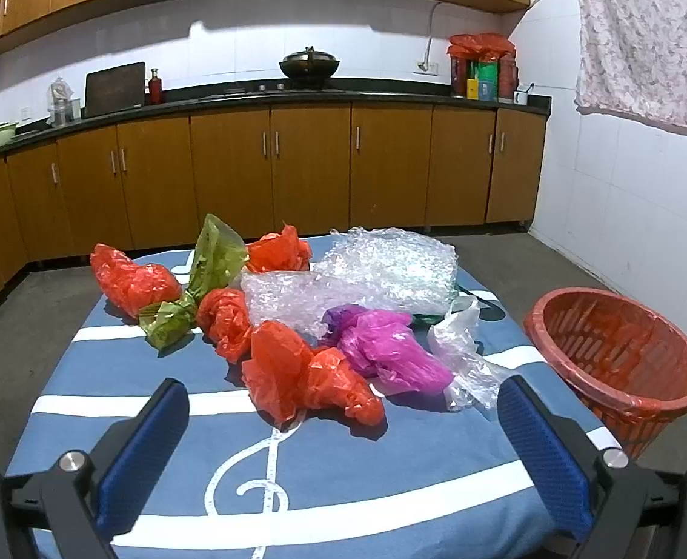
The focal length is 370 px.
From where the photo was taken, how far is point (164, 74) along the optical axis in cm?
175.9

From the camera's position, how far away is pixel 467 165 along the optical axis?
1820 millimetres

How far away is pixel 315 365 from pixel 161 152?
1.600 meters

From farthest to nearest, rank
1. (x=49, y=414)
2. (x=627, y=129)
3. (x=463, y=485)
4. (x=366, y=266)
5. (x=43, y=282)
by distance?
(x=43, y=282)
(x=627, y=129)
(x=366, y=266)
(x=49, y=414)
(x=463, y=485)

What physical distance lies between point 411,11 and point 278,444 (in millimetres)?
2436

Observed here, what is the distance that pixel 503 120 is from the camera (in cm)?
172.8

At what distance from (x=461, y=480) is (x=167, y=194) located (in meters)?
1.737

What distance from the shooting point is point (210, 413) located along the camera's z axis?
0.295 meters

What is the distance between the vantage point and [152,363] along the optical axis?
34.8 centimetres

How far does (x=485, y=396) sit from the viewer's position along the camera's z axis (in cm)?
29.6

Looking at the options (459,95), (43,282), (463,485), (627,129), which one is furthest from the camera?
(459,95)

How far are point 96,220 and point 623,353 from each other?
2.058 meters

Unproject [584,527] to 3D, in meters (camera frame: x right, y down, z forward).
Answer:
(0.051, 0.053, 0.053)

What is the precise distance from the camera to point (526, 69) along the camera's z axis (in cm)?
183.5

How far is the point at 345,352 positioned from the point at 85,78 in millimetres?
2384

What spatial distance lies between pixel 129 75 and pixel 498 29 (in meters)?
2.376

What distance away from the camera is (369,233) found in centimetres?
45.2

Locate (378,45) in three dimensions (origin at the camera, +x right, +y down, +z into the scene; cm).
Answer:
(20.8, -141.2, 193.4)

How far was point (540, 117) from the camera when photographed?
5.742 ft

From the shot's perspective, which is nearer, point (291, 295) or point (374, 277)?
point (291, 295)

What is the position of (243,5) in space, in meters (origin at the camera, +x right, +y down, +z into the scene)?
(-0.583, -1.583, 1.670)

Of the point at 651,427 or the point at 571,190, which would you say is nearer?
the point at 651,427
